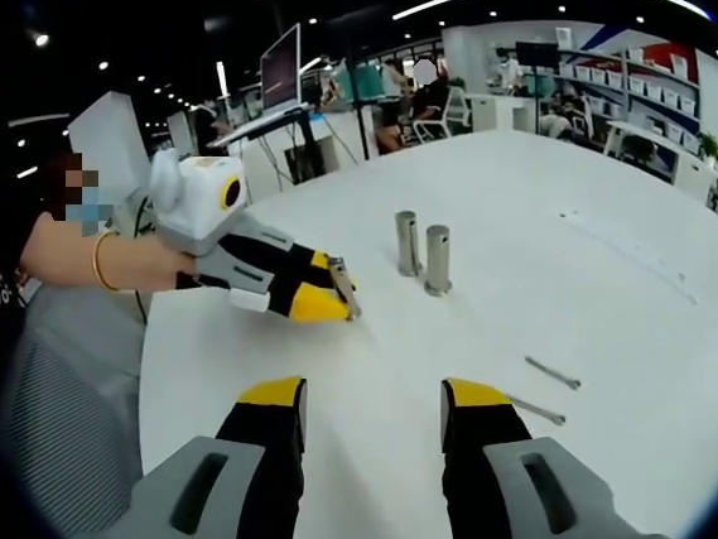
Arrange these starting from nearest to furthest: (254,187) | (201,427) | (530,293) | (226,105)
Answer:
(201,427), (530,293), (254,187), (226,105)

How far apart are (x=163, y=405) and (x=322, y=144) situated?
213.7 cm

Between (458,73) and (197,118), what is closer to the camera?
(197,118)

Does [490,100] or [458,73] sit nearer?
[490,100]

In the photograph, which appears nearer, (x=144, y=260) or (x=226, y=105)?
(x=144, y=260)

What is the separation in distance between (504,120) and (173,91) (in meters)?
5.433

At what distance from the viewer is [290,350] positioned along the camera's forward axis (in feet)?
0.726

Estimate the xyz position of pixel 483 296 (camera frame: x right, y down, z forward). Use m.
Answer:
(0.115, 0.025, 0.228)

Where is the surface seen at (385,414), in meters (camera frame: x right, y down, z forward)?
(0.018, 0.099, 0.163)

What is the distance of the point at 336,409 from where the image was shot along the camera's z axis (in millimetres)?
172

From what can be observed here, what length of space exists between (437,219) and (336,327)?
21.1 centimetres

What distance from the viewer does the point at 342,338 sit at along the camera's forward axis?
0.223 metres

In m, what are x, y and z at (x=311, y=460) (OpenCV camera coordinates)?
(-0.032, 0.126, 0.142)

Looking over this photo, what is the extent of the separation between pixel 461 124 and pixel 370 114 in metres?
1.771

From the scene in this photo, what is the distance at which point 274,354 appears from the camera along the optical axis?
8.68 inches

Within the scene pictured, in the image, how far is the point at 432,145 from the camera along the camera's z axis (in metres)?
0.679

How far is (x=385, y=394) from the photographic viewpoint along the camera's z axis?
6.89 inches

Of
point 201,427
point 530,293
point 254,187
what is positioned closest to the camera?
point 201,427

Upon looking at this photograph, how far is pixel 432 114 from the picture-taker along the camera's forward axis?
2000 millimetres

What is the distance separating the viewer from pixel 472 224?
32.5 centimetres

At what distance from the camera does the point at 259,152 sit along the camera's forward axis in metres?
1.754

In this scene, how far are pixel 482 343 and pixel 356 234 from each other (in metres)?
0.222

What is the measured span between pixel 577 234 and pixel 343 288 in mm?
311
